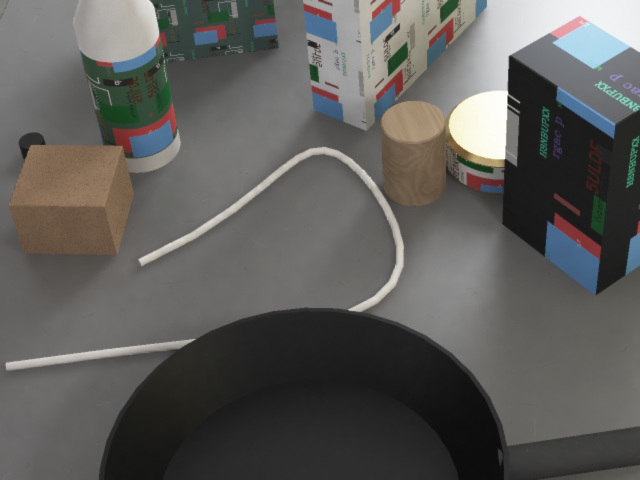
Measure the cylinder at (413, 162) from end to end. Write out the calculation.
Physical span ~ 7.6 cm
Endpoints: (413, 101), (413, 205)
Span in pixels = 205 - 101 = 104 px
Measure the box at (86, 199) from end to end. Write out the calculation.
Physical span ~ 9.3 cm
Endpoints: (11, 198), (131, 200)
Span in pixels = sqrt((131 - 11)**2 + (200 - 198)**2) = 120 px
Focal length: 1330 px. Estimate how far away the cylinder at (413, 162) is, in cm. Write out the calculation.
Distance = focal length * physical span / span in pixels = 1330 * 7.6 / 104 = 97.2 cm
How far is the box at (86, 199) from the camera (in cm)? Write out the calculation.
Distance = focal length * physical span / span in pixels = 1330 * 9.3 / 120 = 103.1 cm
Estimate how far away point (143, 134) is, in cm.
100.3
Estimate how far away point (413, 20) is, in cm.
103.9
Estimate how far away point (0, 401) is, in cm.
88.1
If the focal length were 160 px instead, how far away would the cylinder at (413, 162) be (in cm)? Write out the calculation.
Distance = focal length * physical span / span in pixels = 160 * 7.6 / 104 = 11.7 cm
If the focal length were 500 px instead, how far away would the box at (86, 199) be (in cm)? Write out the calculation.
Distance = focal length * physical span / span in pixels = 500 * 9.3 / 120 = 38.8 cm
